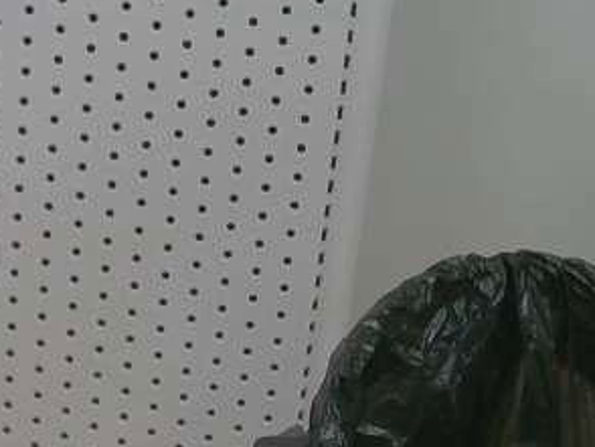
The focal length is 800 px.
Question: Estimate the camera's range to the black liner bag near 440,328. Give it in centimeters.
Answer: 25.7 cm

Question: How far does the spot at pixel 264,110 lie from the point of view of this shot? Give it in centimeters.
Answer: 43.3 cm

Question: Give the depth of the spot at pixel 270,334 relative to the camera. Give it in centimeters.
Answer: 45.1 cm

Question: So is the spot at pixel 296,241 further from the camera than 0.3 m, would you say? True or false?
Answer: true

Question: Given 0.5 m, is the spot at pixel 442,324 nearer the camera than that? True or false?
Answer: true

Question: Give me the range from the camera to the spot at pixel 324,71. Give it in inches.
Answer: 17.0 in

